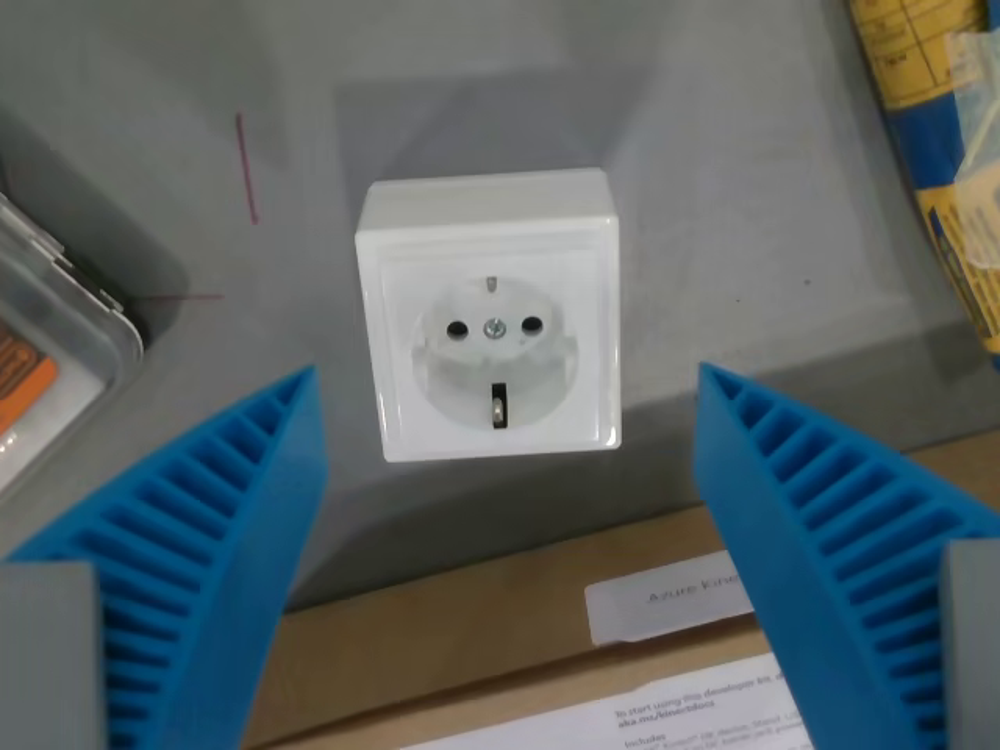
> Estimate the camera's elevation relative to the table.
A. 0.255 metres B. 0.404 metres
A.
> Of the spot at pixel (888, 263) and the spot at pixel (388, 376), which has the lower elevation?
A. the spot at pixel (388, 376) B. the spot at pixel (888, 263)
B.
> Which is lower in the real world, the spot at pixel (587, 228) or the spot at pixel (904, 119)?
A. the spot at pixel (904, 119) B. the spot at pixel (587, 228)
A.
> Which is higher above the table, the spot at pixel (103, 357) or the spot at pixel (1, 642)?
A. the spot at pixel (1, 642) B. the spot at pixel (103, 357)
A.
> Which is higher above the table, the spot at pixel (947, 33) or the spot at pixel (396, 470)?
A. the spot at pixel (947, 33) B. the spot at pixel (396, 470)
A.
